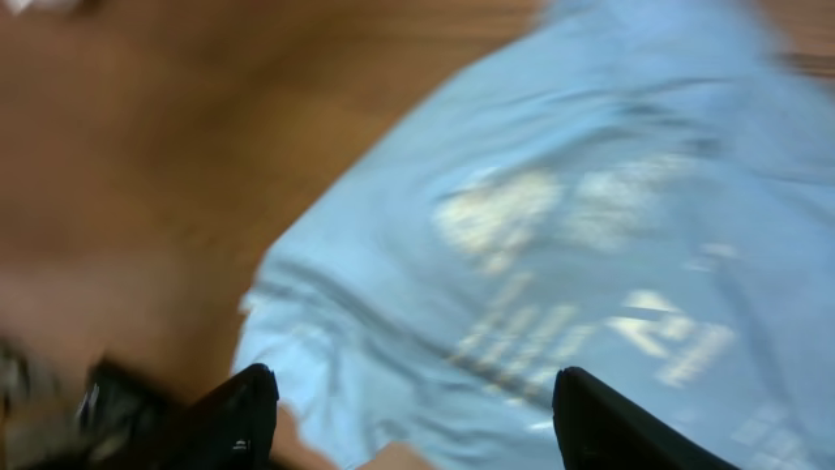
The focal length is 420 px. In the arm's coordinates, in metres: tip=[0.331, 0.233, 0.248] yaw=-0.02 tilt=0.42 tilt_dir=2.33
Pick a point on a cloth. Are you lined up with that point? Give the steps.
Cloth: at (581, 221)
Spot straight below the gripper: (512, 236)
Error right in the image: about 0.050 m
Error up in the image: about 0.014 m
Image right, in the arm's axes = (cos(yaw), sin(yaw)) = (cos(-0.02), sin(-0.02)) = (1.000, -0.020)
Image up, in the arm's axes = (-sin(yaw), cos(yaw)) = (0.020, 1.000)
Move = error right * image right + error up * image up = 0.050 * (1.000, -0.020) + 0.014 * (0.020, 1.000) = (0.050, 0.013) m
Goal = tip + move = (0.331, 0.233) + (0.050, 0.013) = (0.381, 0.246) m
Length of the move = sqrt(0.050^2 + 0.013^2) = 0.052 m
Lined up (within 0.02 m)? 0.052 >= 0.02, so no
